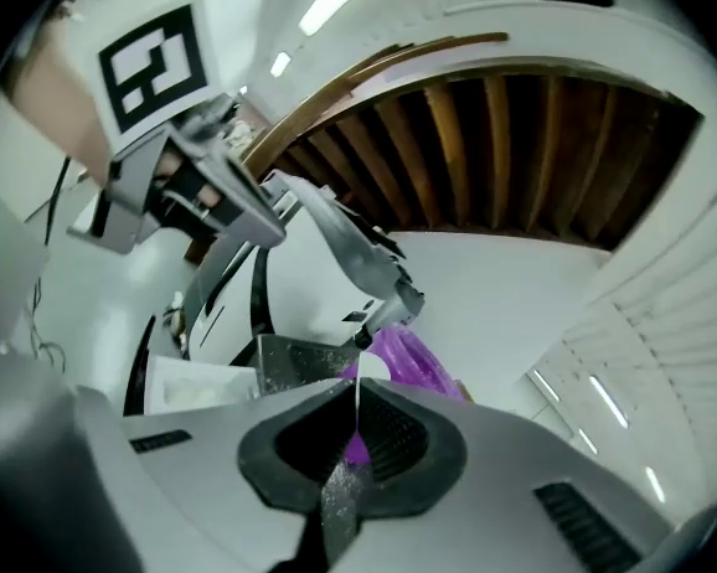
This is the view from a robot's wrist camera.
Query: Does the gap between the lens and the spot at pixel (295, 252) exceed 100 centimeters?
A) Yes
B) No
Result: B)
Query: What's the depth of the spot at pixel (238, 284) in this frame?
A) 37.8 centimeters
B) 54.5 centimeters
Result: B)
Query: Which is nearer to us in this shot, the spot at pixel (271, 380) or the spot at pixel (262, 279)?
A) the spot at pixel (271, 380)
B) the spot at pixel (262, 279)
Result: A)
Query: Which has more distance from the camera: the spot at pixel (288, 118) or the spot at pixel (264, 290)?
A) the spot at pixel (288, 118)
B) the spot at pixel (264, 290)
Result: A)
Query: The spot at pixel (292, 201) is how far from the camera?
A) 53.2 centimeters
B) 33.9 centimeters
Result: A)
